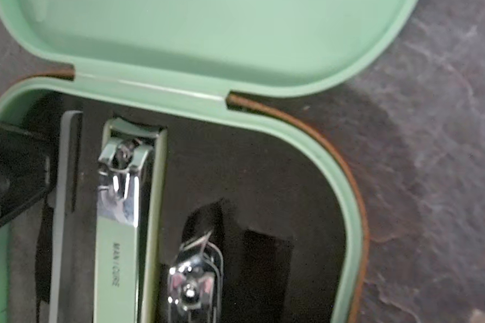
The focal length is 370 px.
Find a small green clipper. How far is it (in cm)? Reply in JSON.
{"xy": [133, 148], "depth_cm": 9.6}
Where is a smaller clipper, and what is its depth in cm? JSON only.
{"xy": [194, 275], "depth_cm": 8.5}
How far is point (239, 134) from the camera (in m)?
0.09
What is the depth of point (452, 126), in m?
0.08
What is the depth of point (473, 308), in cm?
8.6
